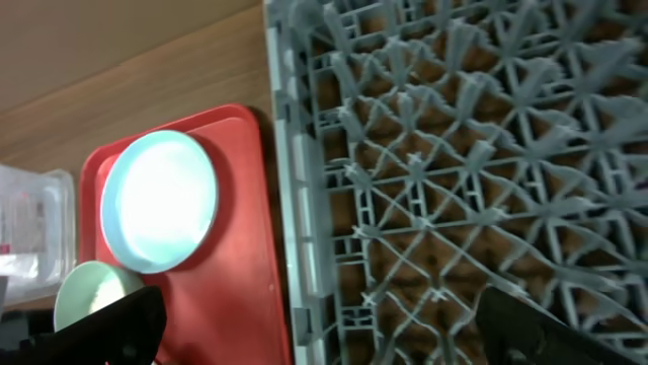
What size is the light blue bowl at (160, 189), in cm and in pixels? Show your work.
Actual size ≈ 18.7 cm
Opposite edges: (126, 266), (190, 138)
Apparent size = sqrt((190 - 126)^2 + (266 - 138)^2) = 143 px
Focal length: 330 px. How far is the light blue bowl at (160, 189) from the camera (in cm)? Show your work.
Distance from the camera = focal length * actual size / apparent size = 330 * 18.7 / 143 = 43.2 cm
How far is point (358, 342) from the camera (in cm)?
33.0
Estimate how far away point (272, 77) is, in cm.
30.3
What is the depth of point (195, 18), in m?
0.46
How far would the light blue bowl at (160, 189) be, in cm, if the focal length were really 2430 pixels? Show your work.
Distance from the camera = focal length * actual size / apparent size = 2430 * 18.7 / 143 = 317.8 cm
